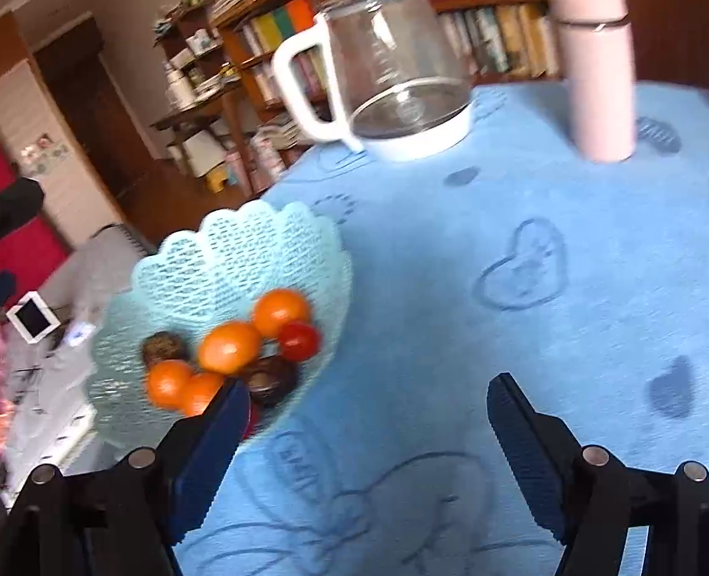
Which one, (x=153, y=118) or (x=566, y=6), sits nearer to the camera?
(x=566, y=6)

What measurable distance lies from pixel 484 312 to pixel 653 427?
0.401 ft

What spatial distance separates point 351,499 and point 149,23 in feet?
12.537

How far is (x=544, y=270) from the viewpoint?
22.4 cm

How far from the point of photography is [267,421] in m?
0.184

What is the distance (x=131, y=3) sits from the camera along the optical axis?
2353 mm

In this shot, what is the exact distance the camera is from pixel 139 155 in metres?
4.749

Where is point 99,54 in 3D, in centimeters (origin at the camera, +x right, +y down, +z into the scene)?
(-377.6, -335.6, 381.0)

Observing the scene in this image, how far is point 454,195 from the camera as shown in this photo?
30.5cm

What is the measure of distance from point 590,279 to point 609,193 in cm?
9.5

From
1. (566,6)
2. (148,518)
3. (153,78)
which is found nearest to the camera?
(148,518)

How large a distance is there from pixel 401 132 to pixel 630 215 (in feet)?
0.752

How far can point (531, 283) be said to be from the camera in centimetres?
22.1

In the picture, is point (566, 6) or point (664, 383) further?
point (566, 6)

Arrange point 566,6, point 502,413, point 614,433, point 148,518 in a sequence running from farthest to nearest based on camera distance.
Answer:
point 566,6, point 614,433, point 502,413, point 148,518

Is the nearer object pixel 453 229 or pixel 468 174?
pixel 453 229

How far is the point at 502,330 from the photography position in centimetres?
20.8

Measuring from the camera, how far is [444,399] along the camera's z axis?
19.4cm

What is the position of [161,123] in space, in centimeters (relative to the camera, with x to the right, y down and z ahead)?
(-142.2, -118.8, 233.3)

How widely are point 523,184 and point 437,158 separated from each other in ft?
0.334

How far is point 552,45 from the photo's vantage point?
0.759m

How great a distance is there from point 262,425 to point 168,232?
9.250 feet

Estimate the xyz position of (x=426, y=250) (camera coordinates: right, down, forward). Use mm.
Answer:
(53, -28, 274)
